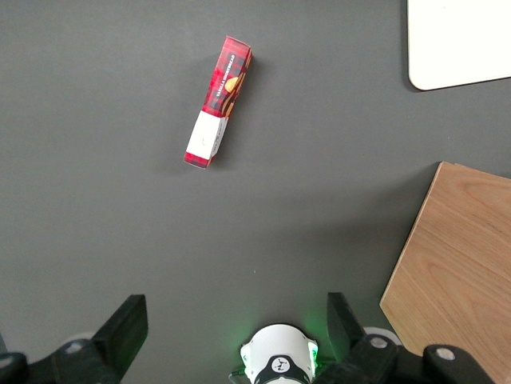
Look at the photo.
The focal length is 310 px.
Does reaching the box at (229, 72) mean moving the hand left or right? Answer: Left
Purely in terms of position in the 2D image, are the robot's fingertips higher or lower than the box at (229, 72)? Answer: Lower
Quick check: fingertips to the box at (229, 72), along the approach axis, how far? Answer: 360 mm
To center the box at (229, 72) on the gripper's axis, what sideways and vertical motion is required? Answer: 30 mm left / 190 mm up
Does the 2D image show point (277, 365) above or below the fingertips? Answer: Below
